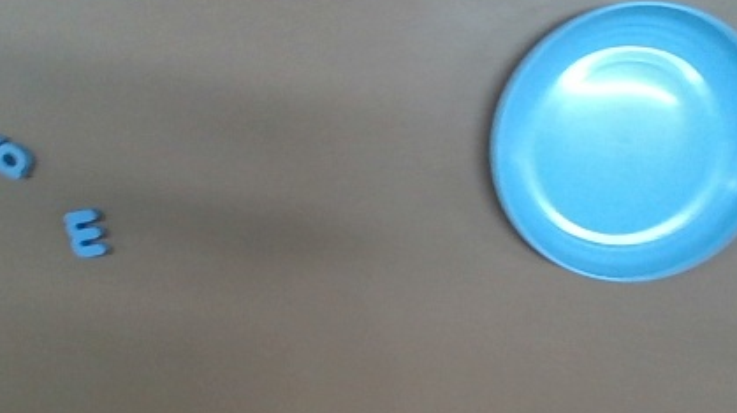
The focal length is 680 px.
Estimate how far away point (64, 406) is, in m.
0.569
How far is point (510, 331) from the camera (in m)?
0.537
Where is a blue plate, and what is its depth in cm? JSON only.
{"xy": [637, 125], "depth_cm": 49.0}
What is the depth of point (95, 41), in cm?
49.3
